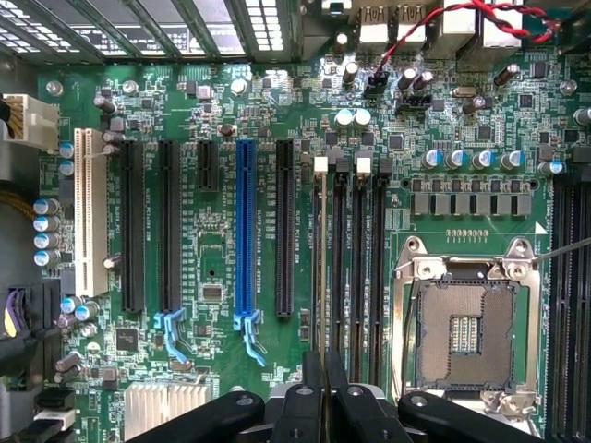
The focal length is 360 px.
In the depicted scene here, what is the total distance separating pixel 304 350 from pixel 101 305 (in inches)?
4.53

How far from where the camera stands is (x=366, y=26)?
0.175 m

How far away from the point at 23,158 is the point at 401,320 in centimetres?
22.1

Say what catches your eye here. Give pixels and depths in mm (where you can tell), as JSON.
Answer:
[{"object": "ram", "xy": [321, 277]}, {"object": "white clip", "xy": [320, 165], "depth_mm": 177}, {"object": "socket", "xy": [463, 332], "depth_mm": 192}]

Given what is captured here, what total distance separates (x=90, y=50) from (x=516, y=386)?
281 millimetres

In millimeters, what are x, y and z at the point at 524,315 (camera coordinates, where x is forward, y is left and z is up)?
(191, -122, -48)

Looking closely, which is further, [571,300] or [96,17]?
[571,300]

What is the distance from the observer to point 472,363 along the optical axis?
0.192 m

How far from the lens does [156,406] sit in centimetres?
19.3

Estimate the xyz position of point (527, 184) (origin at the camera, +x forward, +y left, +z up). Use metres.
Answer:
(0.189, -0.122, 0.022)

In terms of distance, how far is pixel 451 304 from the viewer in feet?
0.629

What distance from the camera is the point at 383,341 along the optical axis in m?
0.194

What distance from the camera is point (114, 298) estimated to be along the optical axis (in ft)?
0.656

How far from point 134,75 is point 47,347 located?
0.502ft

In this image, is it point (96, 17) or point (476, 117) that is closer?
point (96, 17)

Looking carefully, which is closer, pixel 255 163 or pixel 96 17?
pixel 96 17

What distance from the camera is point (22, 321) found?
16.4cm

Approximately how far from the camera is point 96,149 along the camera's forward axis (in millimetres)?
185
